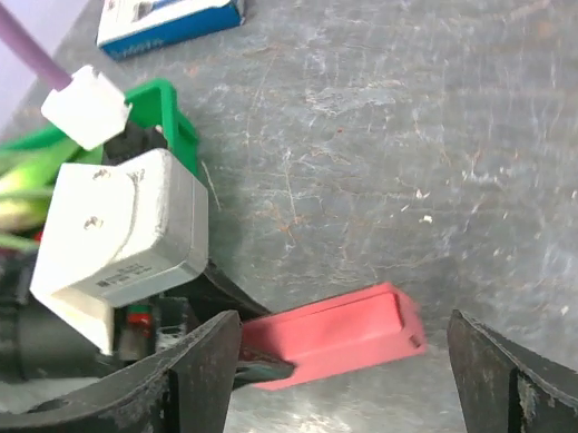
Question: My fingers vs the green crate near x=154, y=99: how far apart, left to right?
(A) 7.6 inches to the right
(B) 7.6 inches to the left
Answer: (B) 7.6 inches to the left

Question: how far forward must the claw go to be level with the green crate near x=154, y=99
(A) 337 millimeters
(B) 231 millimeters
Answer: (A) 337 millimeters

